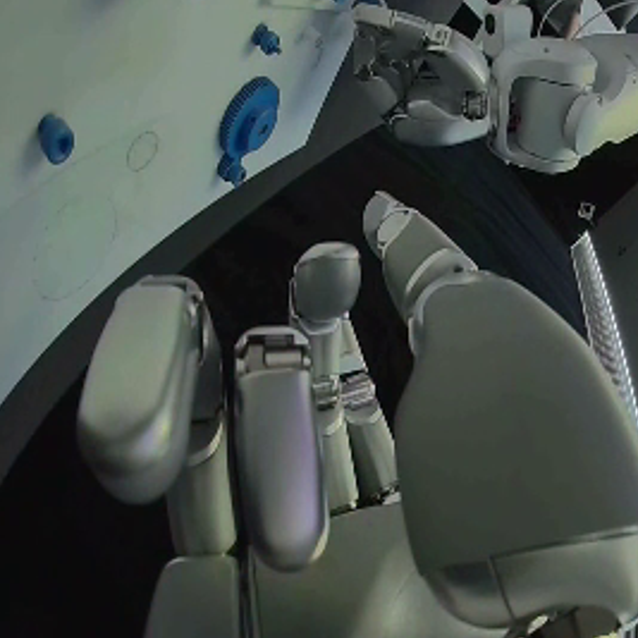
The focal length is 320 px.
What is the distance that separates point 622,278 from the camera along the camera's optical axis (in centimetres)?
147.5

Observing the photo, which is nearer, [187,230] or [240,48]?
[240,48]

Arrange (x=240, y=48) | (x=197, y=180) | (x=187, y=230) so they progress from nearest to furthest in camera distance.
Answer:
(x=240, y=48), (x=197, y=180), (x=187, y=230)

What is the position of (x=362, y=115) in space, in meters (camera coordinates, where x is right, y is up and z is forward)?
(0.069, 0.309, 0.565)

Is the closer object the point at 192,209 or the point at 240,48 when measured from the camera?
the point at 240,48

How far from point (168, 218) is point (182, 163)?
4.6 centimetres

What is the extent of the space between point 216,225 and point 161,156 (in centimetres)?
17.0

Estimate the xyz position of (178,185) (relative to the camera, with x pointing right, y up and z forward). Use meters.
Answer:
(-0.116, 0.083, 0.244)

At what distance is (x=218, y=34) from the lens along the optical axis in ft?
0.564

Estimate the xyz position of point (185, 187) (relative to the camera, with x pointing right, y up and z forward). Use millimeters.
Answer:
(-114, 84, 255)

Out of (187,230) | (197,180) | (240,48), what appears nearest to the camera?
(240,48)

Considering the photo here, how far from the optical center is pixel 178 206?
263 mm

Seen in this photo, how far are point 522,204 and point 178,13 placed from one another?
2.603m

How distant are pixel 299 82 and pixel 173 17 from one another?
0.590 feet

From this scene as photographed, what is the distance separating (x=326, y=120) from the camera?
1.438ft

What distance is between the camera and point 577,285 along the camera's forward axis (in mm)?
2022

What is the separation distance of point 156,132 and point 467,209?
1688 millimetres

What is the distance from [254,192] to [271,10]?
8.86 inches

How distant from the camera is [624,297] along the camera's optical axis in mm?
1401

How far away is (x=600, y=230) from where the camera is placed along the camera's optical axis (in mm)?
1864

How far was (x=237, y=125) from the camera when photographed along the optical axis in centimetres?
24.1

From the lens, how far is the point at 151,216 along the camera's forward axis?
0.779ft

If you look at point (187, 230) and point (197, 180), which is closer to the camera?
point (197, 180)
